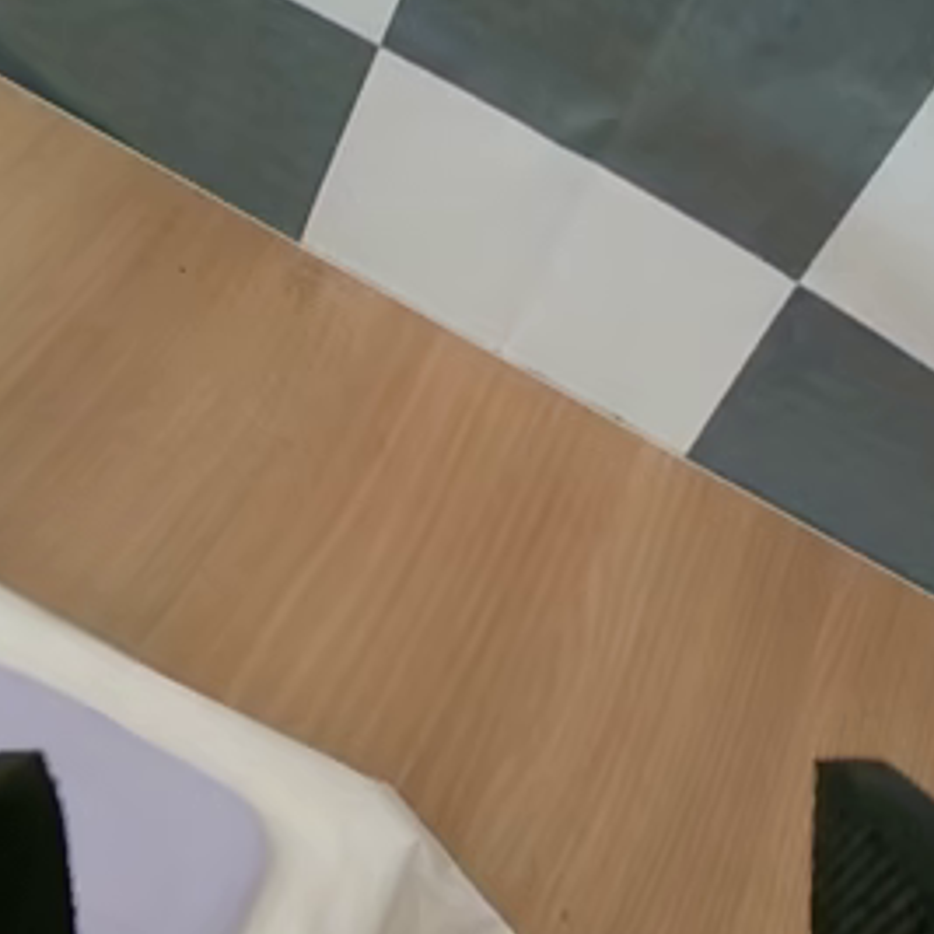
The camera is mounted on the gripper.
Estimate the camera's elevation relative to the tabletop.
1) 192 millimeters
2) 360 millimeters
2)
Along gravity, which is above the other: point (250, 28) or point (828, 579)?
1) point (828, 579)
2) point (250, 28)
2)
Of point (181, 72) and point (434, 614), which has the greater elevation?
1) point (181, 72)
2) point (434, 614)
1)
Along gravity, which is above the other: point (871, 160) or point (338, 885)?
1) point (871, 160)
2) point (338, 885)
1)
